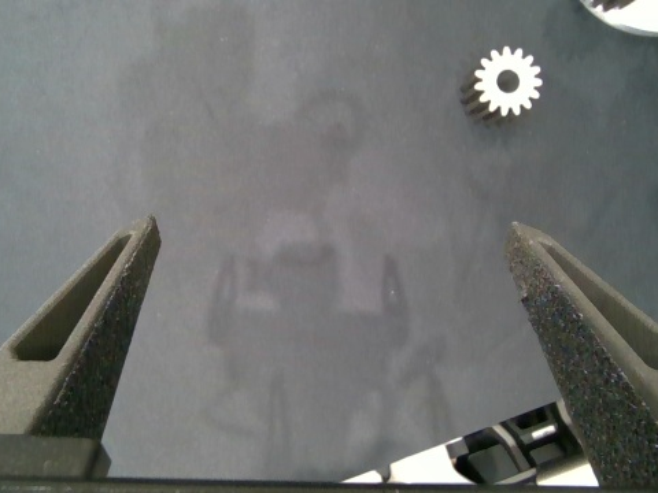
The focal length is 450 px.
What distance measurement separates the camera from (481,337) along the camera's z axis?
317 mm

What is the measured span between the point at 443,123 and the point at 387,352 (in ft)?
0.530

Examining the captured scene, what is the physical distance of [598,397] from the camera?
0.089m

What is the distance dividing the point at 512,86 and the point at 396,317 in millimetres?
169

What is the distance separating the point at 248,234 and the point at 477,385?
190 millimetres

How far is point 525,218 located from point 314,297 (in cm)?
15.6

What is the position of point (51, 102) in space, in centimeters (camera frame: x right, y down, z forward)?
(-18.6, -9.7, 28.3)

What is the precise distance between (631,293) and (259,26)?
0.317 meters

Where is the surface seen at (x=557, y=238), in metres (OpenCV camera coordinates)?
(0.157, -0.005, 0.320)

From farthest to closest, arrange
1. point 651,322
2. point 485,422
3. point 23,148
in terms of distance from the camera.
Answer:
point 485,422
point 23,148
point 651,322

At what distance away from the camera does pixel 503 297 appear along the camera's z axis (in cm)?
31.7

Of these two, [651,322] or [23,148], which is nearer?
[651,322]

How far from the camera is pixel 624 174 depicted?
323 mm

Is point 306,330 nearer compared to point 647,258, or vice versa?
point 306,330

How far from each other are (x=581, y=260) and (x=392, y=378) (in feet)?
0.510

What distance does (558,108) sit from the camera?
1.039 feet

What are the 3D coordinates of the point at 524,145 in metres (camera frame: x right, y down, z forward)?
(0.133, -0.069, 0.315)

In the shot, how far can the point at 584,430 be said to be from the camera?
0.094m

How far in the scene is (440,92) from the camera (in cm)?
30.8

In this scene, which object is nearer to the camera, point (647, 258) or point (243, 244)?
point (243, 244)

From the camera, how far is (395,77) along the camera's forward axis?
0.305 m

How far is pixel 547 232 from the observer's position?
1.048ft

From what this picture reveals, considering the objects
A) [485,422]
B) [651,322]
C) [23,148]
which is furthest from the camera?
[485,422]
